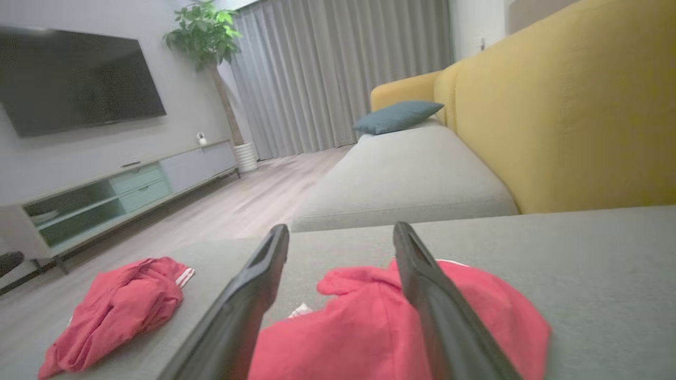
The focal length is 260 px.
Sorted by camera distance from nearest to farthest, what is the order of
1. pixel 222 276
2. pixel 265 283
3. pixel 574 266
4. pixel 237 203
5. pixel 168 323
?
pixel 265 283, pixel 574 266, pixel 168 323, pixel 222 276, pixel 237 203

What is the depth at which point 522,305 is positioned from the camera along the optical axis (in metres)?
0.20

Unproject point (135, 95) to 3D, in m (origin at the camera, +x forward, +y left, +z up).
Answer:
(2.327, 1.862, 1.067)

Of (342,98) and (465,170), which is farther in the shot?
(342,98)

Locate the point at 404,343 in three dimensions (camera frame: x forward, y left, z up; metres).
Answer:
(0.148, -0.038, -0.075)

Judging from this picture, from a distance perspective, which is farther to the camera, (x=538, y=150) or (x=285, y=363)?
(x=538, y=150)

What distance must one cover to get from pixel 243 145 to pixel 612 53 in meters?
3.50

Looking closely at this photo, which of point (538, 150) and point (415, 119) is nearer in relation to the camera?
point (538, 150)

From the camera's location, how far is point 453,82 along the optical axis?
1418mm

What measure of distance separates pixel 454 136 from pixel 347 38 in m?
2.88

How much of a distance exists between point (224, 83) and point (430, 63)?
2742mm

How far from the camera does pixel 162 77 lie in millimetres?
2710

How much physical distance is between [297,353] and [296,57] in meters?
4.05

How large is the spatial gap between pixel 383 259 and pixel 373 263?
0.01 meters

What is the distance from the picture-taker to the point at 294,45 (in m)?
3.47

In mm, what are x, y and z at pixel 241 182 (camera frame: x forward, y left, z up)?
(2998, 1122, 334)

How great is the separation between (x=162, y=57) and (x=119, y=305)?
11.231 ft

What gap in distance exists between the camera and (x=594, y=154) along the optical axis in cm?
41.9

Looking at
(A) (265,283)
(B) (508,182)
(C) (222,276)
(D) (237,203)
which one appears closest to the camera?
(A) (265,283)

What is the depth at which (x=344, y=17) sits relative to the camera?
3.22 m

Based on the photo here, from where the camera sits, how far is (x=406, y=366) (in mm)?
140

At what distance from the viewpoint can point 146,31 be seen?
255.6cm

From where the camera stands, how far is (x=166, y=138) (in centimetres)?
272.2
